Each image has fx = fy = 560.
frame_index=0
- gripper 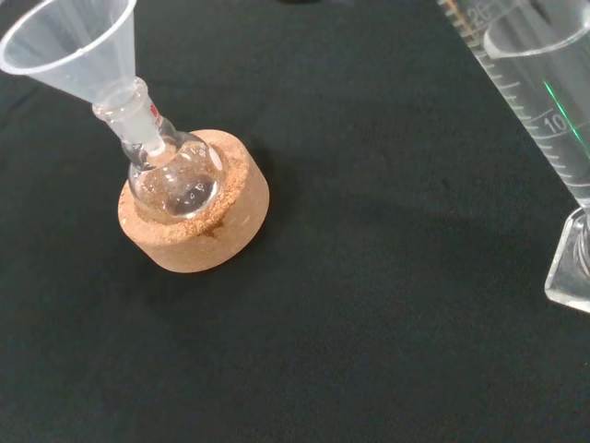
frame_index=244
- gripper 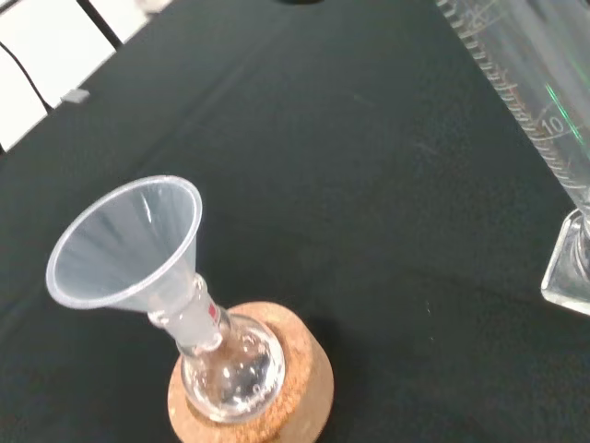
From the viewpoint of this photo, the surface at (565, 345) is 0.26 m away.
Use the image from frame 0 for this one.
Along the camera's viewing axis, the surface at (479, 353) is 0.23 m out.
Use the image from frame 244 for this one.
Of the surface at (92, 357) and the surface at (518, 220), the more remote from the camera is the surface at (92, 357).
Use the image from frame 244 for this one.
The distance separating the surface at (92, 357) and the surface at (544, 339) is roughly 0.27 m.
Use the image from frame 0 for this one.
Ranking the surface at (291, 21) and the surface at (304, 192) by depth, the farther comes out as the surface at (291, 21).
